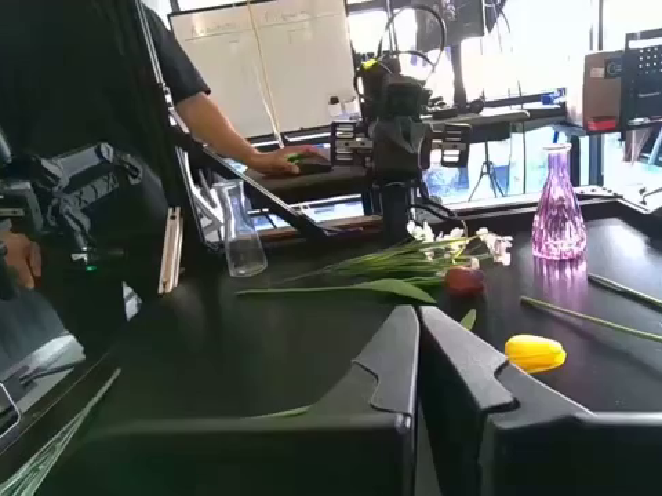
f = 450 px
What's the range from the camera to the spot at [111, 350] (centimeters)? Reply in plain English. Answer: In this image, the depth of the spot at [111, 350] is roughly 54.4 cm.
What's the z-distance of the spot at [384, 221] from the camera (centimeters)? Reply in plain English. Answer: The spot at [384, 221] lies at roughly 75.9 cm from the camera.
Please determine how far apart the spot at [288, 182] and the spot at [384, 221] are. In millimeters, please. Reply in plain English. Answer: A straight line from the spot at [288, 182] to the spot at [384, 221] would be 440 mm long.
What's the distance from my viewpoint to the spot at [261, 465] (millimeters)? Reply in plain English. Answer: Looking through the camera, the spot at [261, 465] is about 37 mm away.
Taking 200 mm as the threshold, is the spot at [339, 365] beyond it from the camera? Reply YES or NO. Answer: YES
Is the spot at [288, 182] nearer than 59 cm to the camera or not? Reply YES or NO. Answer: NO
